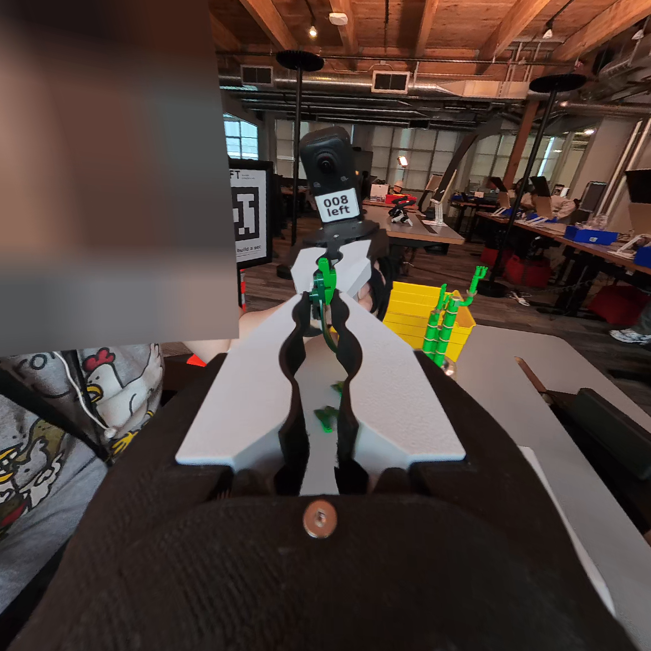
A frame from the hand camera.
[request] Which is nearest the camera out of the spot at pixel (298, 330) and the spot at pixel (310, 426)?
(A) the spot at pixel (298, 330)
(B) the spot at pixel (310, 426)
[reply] (A)
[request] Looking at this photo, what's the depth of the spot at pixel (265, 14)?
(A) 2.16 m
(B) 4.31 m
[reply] (B)
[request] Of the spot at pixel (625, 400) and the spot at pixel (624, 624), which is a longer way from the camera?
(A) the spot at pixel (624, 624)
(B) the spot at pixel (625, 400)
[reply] (B)
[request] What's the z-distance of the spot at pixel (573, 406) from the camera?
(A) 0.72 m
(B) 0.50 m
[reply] (B)
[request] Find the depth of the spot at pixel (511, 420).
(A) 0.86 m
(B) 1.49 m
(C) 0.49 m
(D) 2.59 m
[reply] (C)
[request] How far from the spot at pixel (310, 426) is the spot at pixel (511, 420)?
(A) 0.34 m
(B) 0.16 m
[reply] (A)
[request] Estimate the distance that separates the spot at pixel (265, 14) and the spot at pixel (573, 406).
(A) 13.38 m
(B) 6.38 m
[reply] (B)
